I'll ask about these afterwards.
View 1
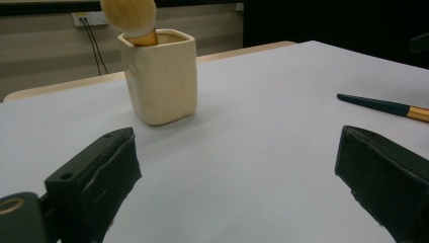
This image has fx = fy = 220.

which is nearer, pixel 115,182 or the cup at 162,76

pixel 115,182

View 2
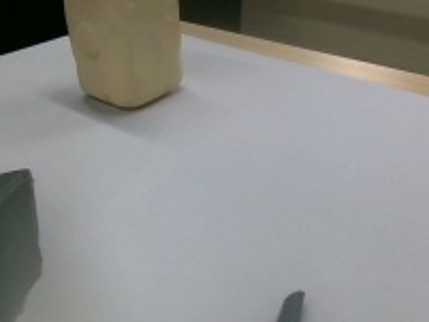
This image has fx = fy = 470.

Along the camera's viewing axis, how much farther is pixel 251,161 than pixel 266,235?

about 2.7 inches

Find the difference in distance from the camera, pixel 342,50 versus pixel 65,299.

about 53.2 inches

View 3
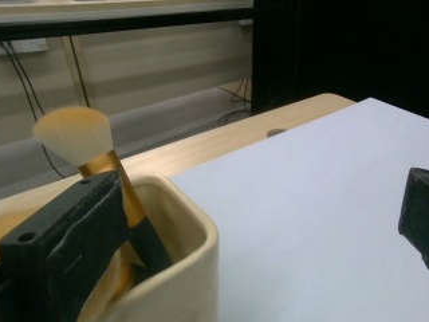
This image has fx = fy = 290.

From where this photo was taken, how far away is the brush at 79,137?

about 6.0 inches

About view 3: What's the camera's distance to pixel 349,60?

about 45.7 inches

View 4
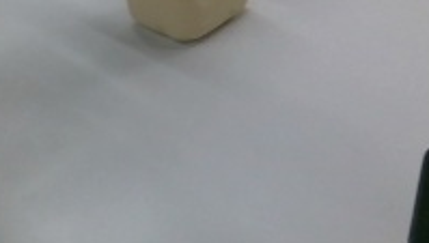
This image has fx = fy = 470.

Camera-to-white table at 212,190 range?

about 10.2 inches

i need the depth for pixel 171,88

about 13.0 inches

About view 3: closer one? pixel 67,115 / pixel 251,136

pixel 67,115

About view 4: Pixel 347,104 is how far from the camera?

about 12.0 inches

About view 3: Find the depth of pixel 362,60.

about 43.3 inches

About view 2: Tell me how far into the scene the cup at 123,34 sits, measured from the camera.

about 15.0 inches

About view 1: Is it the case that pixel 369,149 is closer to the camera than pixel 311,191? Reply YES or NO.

YES

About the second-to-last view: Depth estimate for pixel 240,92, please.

about 77.6 inches

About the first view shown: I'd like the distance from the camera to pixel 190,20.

about 63.7 inches

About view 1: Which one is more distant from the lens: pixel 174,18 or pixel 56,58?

pixel 174,18

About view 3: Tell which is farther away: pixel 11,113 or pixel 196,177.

pixel 11,113

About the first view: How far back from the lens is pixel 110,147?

about 3.0 inches

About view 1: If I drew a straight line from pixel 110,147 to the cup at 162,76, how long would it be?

about 7.9 inches

